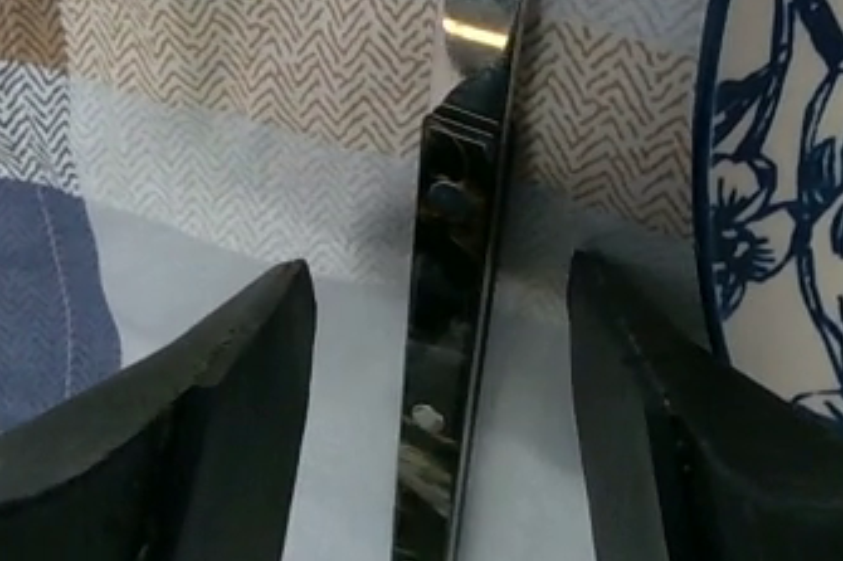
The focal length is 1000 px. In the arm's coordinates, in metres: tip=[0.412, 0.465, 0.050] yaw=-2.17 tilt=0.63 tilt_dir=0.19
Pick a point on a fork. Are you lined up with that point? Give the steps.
Fork: pixel (484, 119)
Going straight down, the gripper lands at: (445, 274)
Offset right in the picture ≈ 0.008 m
Offset up in the picture ≈ 0.027 m
Picture right, in the arm's axes = (cos(yaw), sin(yaw)) = (cos(-2.17), sin(-2.17)) = (-0.564, -0.826)
Picture up, in the arm's axes = (-sin(yaw), cos(yaw)) = (0.826, -0.564)
Move = offset right × picture right + offset up × picture up = 0.008 × (-0.564, -0.826) + 0.027 × (0.826, -0.564) = (0.018, -0.022) m
New position = tip + move = (0.412, 0.465) + (0.018, -0.022) = (0.430, 0.443) m
Length of the move = √(0.018² + (-0.022)²) = 0.028 m
Lined up (within 0.02 m)? 0.028 ≥ 0.02, so no
